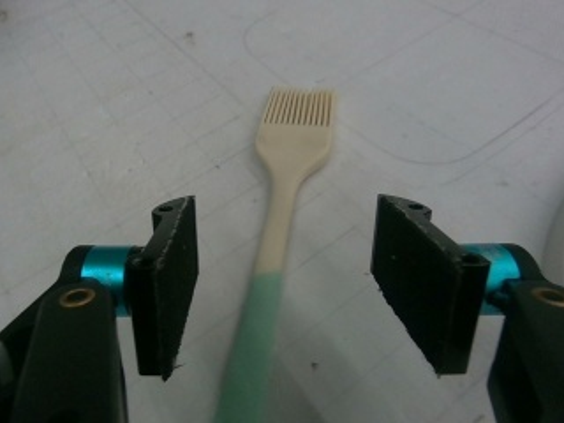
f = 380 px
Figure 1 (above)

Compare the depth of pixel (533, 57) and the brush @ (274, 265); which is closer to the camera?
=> Depth-wise, of pixel (533, 57) and the brush @ (274, 265), the nearer is the brush @ (274, 265).
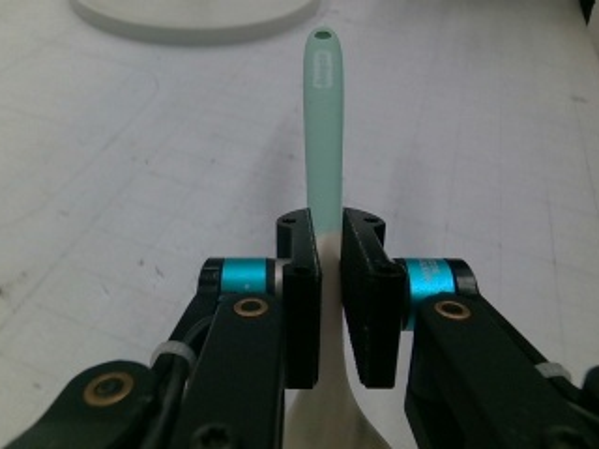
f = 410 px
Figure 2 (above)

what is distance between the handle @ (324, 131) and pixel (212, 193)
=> Measured point to point, the handle @ (324, 131) and pixel (212, 193) are 93mm apart.
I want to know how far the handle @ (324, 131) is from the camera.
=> The depth of the handle @ (324, 131) is 114mm.
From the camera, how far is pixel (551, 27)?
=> The distance from the camera to pixel (551, 27) is 355mm.
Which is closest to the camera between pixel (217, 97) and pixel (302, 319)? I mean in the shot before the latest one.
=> Comparing how far pixel (217, 97) and pixel (302, 319) are from the camera, the nearer is pixel (302, 319).
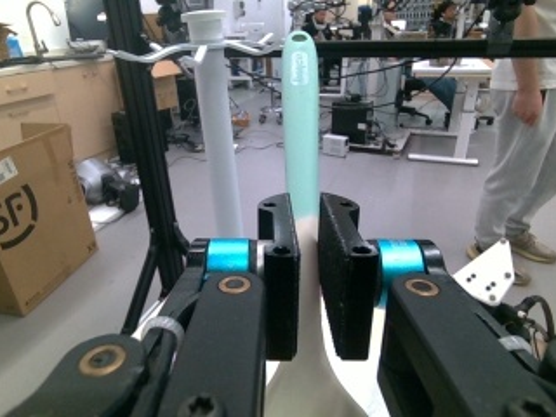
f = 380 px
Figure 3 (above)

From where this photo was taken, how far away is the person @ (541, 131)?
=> Relative to the camera, the person @ (541, 131) sits at a depth of 1433mm.
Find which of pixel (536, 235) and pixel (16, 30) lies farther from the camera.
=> From the camera's viewpoint, the farther of pixel (536, 235) and pixel (16, 30) is pixel (16, 30).
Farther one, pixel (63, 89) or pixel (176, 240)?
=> Of pixel (63, 89) and pixel (176, 240), the one farther from the camera is pixel (63, 89).
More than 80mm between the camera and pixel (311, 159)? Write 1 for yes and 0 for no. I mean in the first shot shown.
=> 1
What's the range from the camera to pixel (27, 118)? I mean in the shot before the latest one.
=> The distance between the lens and pixel (27, 118) is 216mm.
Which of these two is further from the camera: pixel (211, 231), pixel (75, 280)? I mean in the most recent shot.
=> Between pixel (211, 231) and pixel (75, 280), the object deeper in the scene is pixel (211, 231).
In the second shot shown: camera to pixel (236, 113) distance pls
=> The camera's distance to pixel (236, 113) comes out to 235mm.
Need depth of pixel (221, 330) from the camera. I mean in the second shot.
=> The camera is separated from pixel (221, 330) by 63mm.
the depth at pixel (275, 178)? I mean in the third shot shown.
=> The photo places pixel (275, 178) at a depth of 2751mm.
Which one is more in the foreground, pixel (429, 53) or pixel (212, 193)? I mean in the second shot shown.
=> In the depth comparison of pixel (429, 53) and pixel (212, 193), the closer one is pixel (212, 193).
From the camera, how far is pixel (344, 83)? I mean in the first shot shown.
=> The camera sees pixel (344, 83) at a depth of 188mm.
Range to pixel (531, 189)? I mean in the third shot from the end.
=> Seen from the camera, pixel (531, 189) lies at a depth of 148mm.
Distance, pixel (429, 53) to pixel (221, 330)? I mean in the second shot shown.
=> The straight-line distance between pixel (429, 53) and pixel (221, 330) is 300mm.
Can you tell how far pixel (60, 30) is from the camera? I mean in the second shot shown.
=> The depth of pixel (60, 30) is 280mm.
